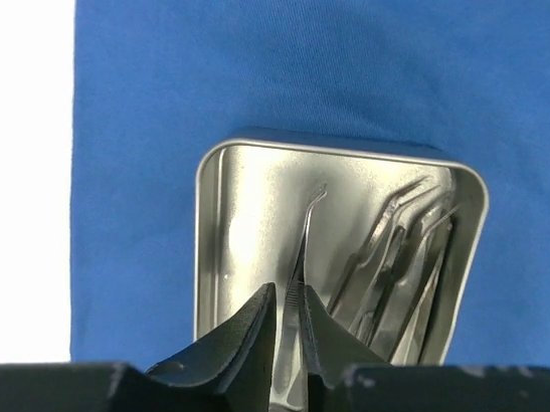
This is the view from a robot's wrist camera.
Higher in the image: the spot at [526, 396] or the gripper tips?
the gripper tips
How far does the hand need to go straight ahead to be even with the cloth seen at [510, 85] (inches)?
1.7 inches
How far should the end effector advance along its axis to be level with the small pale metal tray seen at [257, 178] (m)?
0.028 meters
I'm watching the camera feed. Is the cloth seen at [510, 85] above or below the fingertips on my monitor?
above
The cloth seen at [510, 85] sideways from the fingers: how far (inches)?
right 2.9 inches
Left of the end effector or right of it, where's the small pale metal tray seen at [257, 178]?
left
